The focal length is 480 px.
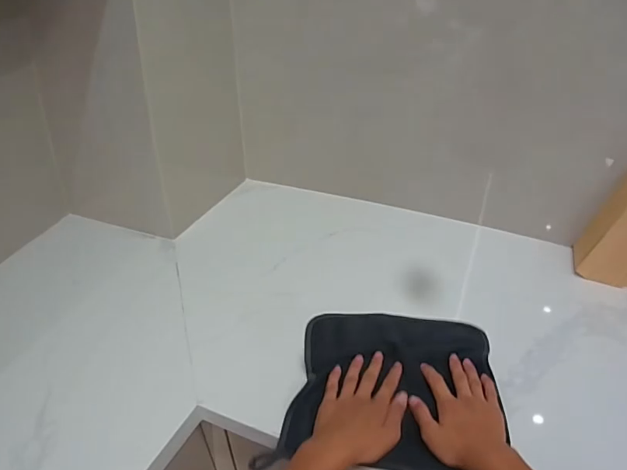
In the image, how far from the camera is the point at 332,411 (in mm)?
547

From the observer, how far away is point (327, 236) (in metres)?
0.90

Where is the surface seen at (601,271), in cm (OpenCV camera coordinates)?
(53.0, 5.9, 76.5)

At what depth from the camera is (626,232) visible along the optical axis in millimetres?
708

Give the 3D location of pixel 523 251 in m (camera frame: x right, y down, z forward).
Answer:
(0.400, 0.027, 0.850)

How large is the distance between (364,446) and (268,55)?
899mm

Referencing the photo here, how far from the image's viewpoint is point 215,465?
695mm

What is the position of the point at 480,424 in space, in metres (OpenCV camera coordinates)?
(0.201, 0.221, 0.512)

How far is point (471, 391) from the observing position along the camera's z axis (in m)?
0.57

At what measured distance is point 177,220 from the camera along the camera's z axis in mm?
895

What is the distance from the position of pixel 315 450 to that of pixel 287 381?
0.468ft

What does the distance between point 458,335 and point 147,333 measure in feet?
1.53

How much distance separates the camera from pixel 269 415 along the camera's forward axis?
1.828 ft

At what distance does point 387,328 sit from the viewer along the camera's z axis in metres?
0.68

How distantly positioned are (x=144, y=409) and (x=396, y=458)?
32.3cm

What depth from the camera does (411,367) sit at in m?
0.61

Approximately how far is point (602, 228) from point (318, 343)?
1.806 ft
